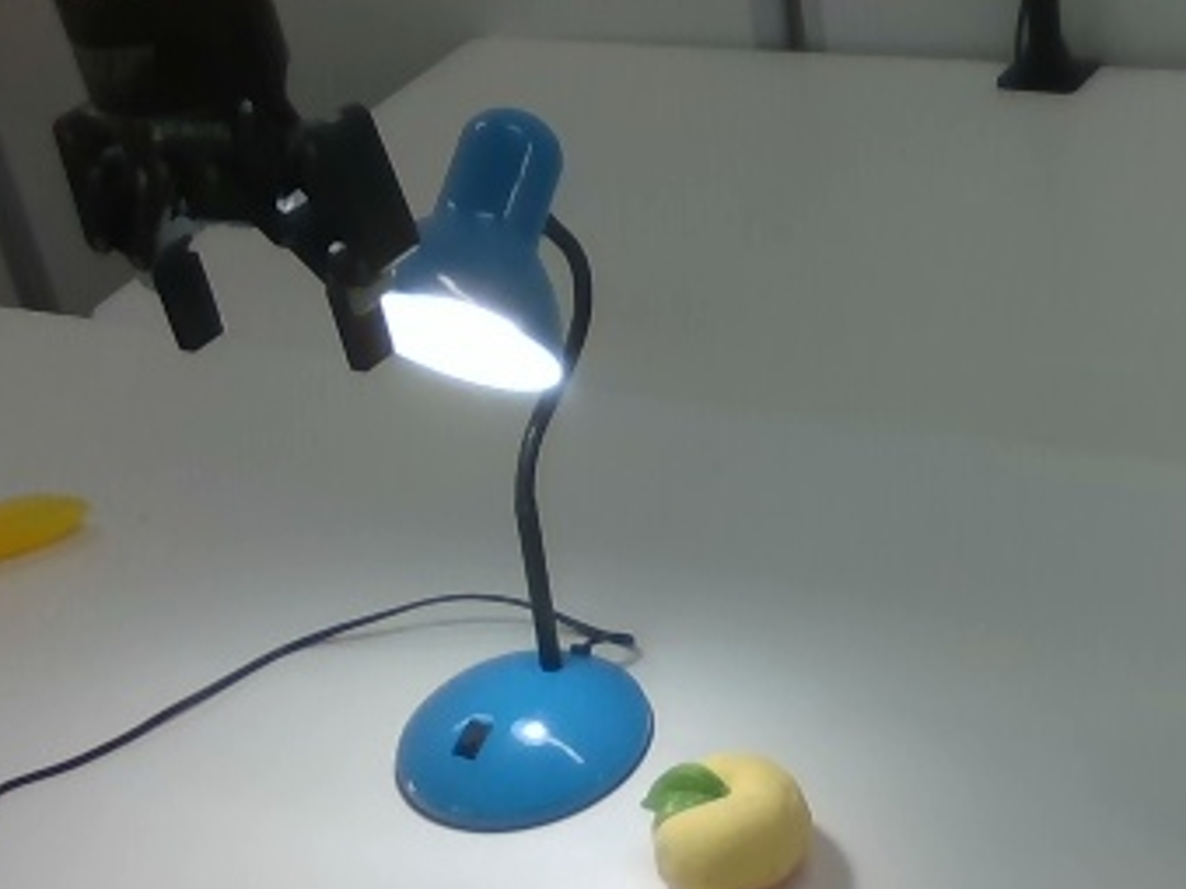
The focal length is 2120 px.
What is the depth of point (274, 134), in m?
0.786
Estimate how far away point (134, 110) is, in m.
0.770
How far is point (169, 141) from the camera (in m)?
0.809
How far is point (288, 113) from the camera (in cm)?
79.5
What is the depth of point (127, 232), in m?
0.859
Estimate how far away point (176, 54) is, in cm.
75.8
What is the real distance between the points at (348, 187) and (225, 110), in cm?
5.5
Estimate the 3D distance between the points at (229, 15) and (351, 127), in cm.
5.8
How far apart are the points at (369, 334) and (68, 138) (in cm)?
14.3
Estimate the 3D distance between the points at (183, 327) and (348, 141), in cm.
13.8
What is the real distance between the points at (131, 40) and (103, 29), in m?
0.011
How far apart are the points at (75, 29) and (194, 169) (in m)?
0.070
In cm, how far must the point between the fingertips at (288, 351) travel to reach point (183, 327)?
4.7
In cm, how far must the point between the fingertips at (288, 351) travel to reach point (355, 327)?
5.3
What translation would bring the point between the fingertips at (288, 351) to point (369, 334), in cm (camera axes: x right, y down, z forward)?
4.0, -0.4, -3.9
